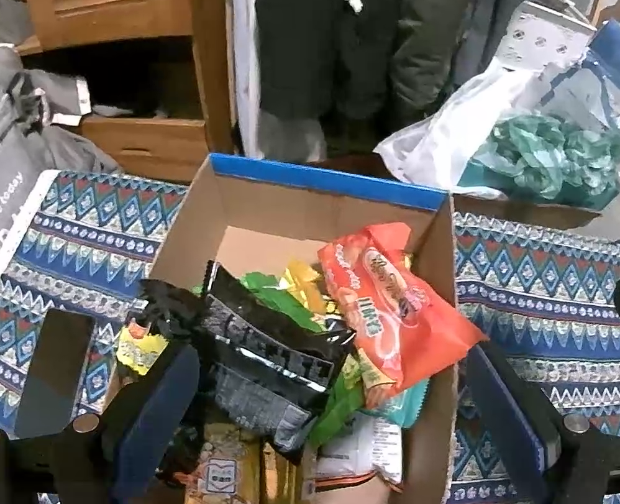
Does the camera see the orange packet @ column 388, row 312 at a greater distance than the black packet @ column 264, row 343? Yep.
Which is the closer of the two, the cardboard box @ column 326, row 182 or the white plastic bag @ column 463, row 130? cardboard box
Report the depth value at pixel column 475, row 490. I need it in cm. 27
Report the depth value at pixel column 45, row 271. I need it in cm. 39
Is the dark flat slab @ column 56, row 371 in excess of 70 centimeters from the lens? Nope.
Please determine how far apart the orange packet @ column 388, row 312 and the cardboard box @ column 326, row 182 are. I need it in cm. 13
